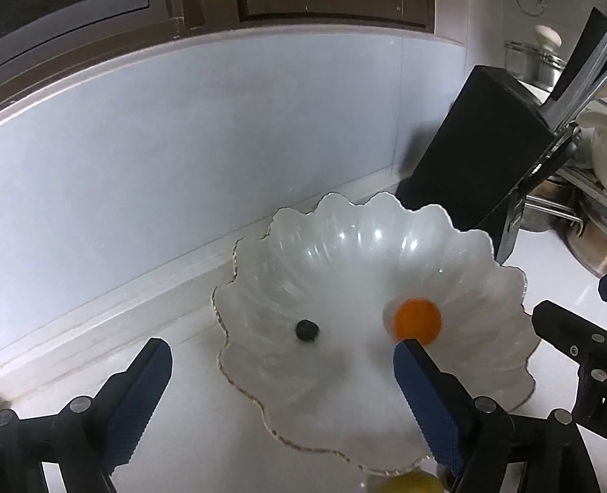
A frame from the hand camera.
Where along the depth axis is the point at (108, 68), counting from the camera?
16.2cm
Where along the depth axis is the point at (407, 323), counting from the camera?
25.8cm
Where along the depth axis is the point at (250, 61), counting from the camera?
22.1cm
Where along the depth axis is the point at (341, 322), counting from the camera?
29.0cm
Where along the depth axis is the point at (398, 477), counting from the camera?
16.3cm
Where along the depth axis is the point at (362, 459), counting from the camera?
15.1cm
